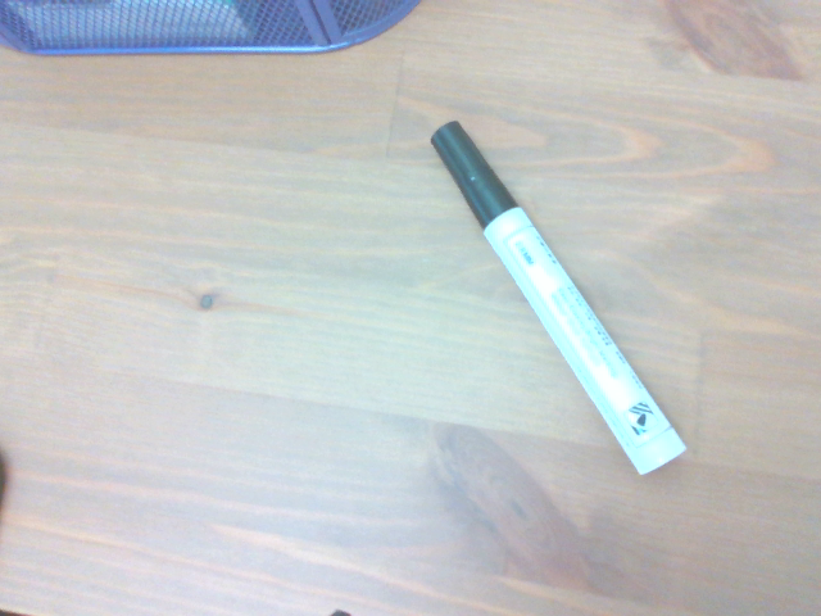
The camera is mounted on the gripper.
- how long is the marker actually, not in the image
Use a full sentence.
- From one end to the other, the marker is roughly 13.6 centimetres.
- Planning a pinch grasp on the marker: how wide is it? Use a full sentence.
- Measured across, the marker comes to 1.5 centimetres.
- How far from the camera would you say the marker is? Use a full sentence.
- From the viewpoint of this photo, the marker is 24.2 centimetres away.
